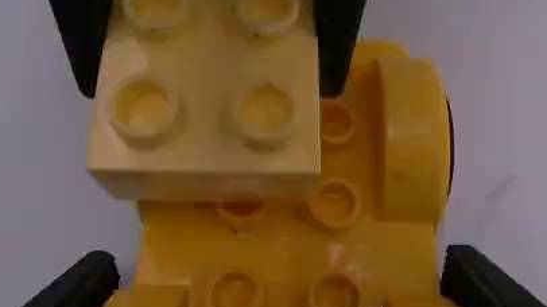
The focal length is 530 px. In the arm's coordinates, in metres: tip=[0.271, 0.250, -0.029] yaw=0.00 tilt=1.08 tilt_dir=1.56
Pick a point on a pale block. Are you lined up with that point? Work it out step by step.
Pale block: at (208, 72)
Going straight down, the gripper lands at: (285, 279)
Gap right in the image: about -0.011 m
Gap up in the image: about 0.019 m
Image right, in the arm's axes = (cos(yaw), sin(yaw)) = (cos(0.00), sin(0.00)) = (1.000, 0.000)
Image up, in the arm's axes = (-sin(yaw), cos(yaw)) = (0.000, 1.000)
Move = gap right * image right + gap up * image up = -0.011 * (1.000, 0.000) + 0.019 * (0.000, 1.000) = (-0.011, 0.019) m
Goal = tip + move = (0.271, 0.250) + (-0.011, 0.019) = (0.260, 0.269) m
Length of the move = sqrt((-0.011)^2 + 0.019^2) = 0.022 m
Lined up (within 0.02 m)? 0.022 >= 0.02, so no
